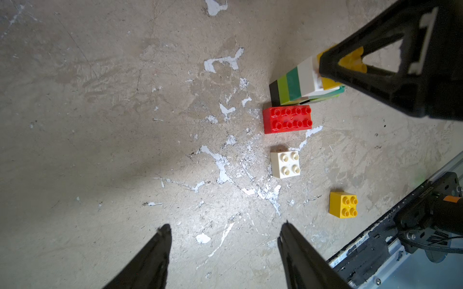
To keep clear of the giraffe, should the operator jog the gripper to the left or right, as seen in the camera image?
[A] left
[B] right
[A]
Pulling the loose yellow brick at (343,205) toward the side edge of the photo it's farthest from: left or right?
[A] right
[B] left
[B]
